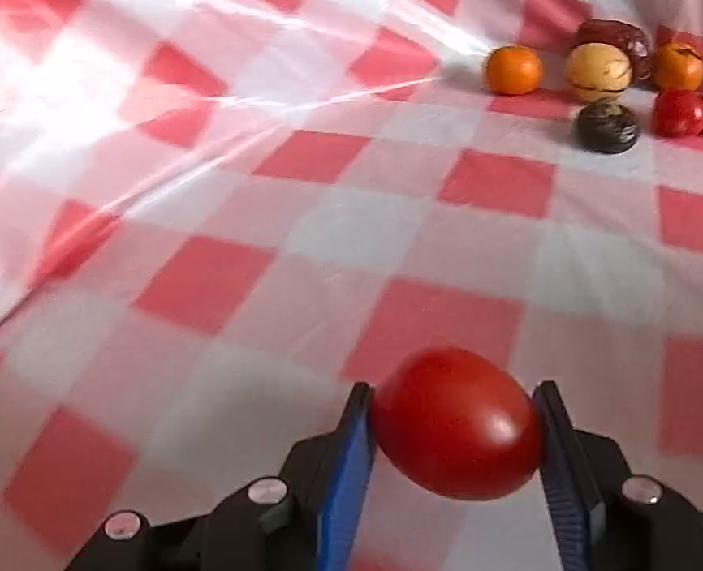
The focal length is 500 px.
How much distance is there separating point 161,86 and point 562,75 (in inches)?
11.66

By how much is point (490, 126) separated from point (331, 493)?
270 mm

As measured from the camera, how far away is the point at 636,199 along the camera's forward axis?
227 millimetres

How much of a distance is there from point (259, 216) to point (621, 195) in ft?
0.628

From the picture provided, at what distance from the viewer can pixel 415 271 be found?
0.698 feet

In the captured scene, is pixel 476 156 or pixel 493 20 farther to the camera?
pixel 493 20

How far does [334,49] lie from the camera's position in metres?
0.310

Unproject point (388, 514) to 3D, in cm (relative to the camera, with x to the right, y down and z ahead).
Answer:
(0.9, 6.9, 14.1)

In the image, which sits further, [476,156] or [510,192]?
[476,156]

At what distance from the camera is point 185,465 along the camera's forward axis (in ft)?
0.533

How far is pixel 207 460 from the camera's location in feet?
0.534

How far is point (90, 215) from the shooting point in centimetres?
25.0

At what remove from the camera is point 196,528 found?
8.0 centimetres

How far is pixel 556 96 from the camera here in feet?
1.057

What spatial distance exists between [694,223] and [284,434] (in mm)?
217

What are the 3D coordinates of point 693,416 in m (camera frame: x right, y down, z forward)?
(0.116, 0.048, 0.140)

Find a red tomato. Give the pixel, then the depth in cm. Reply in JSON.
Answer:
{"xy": [460, 427], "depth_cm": 9.8}

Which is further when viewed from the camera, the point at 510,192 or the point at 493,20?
the point at 493,20
